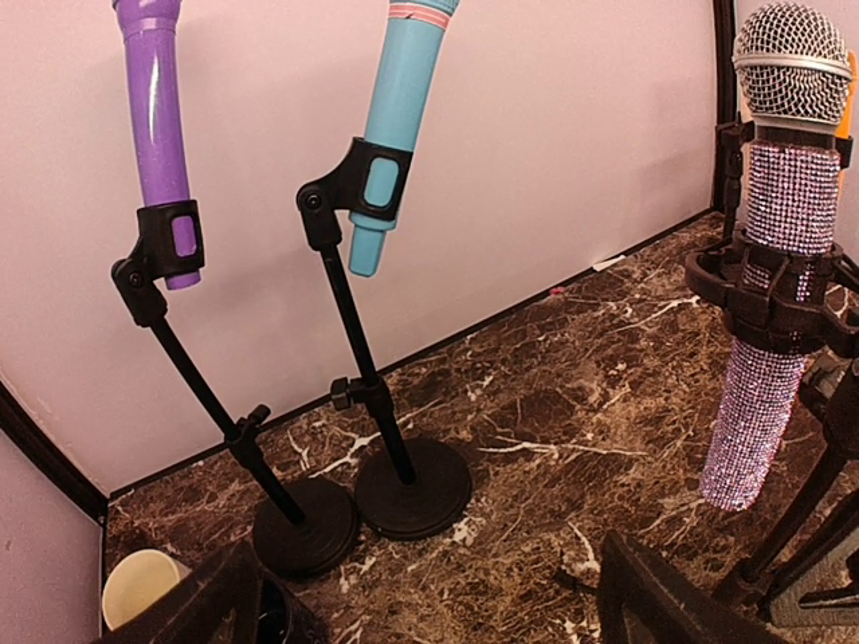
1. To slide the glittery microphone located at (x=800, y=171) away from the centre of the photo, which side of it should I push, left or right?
left
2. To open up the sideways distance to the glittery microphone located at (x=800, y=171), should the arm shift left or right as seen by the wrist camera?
left
